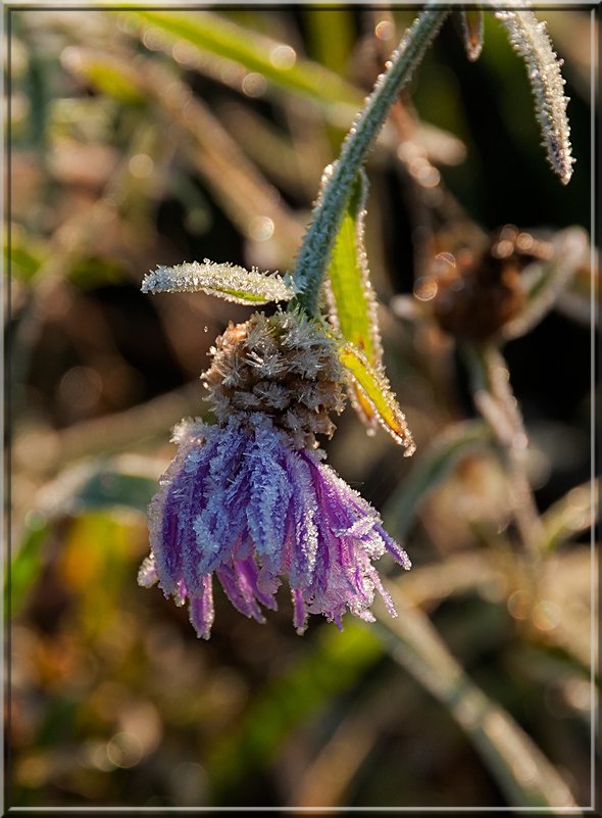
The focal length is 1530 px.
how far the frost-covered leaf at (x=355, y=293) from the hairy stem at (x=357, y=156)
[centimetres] 1.7 centimetres
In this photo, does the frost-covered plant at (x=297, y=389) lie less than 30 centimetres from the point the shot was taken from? yes
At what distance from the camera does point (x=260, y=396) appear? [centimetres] 14.1 centimetres
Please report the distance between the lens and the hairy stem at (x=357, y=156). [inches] 5.8 inches
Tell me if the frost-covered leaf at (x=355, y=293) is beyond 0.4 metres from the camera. no
